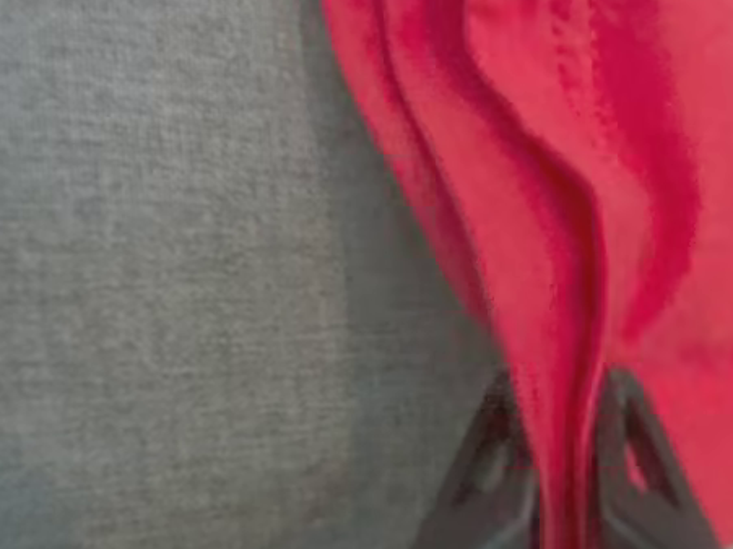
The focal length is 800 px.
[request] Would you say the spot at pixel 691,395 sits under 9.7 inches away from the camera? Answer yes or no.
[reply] Yes
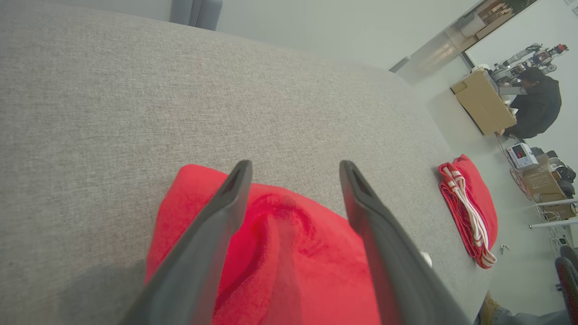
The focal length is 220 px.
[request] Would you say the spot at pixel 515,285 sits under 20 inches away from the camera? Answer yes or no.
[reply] No
